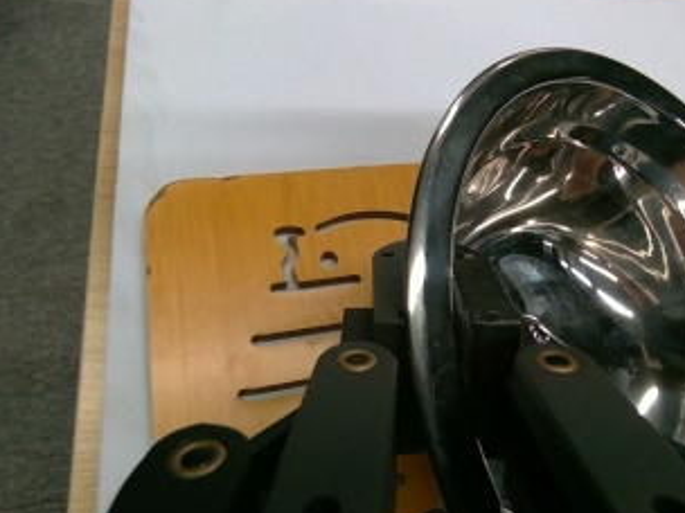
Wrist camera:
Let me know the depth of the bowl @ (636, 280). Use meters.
0.165 metres
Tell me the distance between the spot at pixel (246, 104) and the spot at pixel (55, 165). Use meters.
0.910 metres
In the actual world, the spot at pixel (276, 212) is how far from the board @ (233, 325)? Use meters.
0.041 metres
